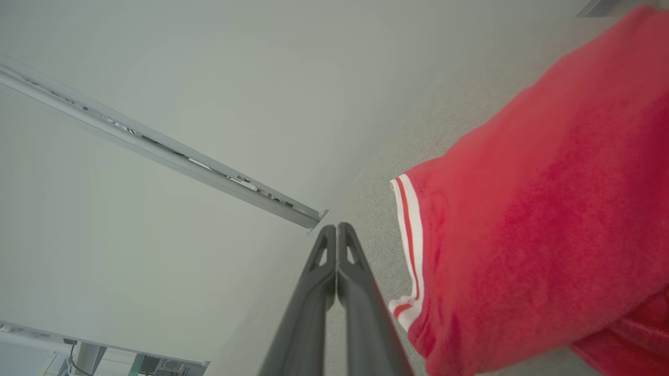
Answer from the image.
Give me the depth of the surface at (488, 292).
102 mm
Which has the larger distance to the camera, the surface at (493, 296) or the surface at (181, 325)?
The surface at (181, 325)
Is the surface at (517, 81) nearer than 100 mm to the camera or not? (Y/N)
N
Judging from the image, how far is the surface at (368, 241) from the surface at (517, 81)?
215 mm
Check: the surface at (254, 115) nearer than 400 mm to camera? (Y/N)
N
What's the camera depth reading for the surface at (368, 241)?
300 mm
